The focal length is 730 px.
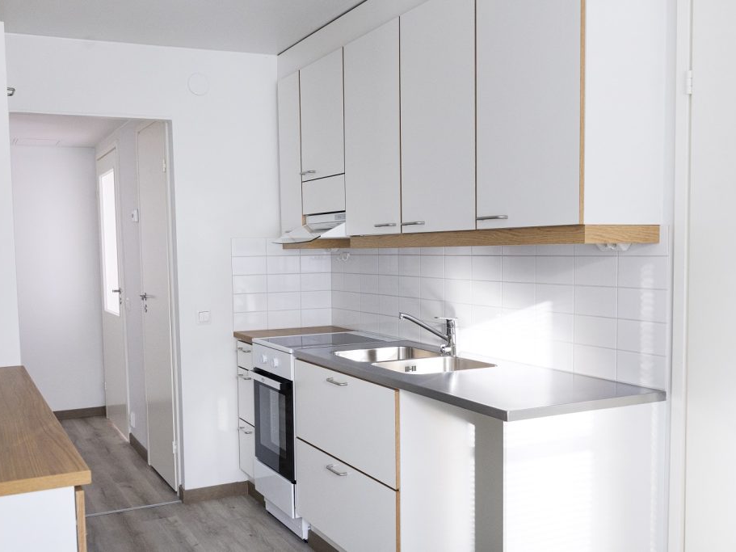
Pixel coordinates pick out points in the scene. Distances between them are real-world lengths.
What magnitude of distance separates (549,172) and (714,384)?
776 millimetres

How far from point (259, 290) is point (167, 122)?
42.1 inches

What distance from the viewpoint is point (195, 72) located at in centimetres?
405

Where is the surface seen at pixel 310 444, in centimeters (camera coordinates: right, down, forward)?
(-26, 77, 332)

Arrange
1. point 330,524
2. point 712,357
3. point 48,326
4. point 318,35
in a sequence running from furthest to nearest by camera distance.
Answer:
point 48,326, point 318,35, point 330,524, point 712,357

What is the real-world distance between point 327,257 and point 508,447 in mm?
2464

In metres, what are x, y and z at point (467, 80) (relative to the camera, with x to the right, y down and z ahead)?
(0.34, -0.68, 2.54)

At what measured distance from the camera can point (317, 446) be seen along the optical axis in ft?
10.6

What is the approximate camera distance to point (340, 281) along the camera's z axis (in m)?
4.33

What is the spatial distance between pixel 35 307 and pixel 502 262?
463 centimetres

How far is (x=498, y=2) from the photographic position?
2.37m

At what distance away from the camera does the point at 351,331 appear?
412 cm

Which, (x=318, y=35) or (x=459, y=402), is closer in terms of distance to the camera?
(x=459, y=402)

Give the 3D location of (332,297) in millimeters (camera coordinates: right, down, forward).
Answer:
(-216, 127, 4445)

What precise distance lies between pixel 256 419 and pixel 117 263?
2374 mm

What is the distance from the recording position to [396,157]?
3004 millimetres

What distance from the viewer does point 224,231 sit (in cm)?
415

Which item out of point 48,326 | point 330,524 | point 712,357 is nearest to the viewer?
point 712,357

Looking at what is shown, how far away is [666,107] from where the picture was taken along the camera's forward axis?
2221 mm

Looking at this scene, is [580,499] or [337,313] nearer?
[580,499]

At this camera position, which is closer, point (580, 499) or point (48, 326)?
point (580, 499)

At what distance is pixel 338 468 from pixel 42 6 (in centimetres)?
240

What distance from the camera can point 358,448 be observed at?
289 cm
